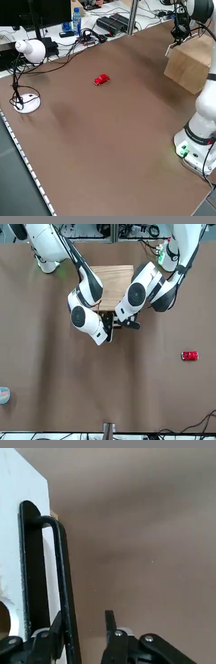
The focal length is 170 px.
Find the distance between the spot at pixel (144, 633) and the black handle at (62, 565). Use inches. Around 8.0 inches.
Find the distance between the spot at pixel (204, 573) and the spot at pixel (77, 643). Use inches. Around 8.8 inches.
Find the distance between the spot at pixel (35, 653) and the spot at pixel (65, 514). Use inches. Around 11.6 inches.
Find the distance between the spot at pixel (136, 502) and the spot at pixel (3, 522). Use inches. Around 9.3 inches.
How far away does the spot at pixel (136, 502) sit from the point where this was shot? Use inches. Around 12.3 inches.
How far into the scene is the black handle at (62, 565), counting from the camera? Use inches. Around 5.2 inches.
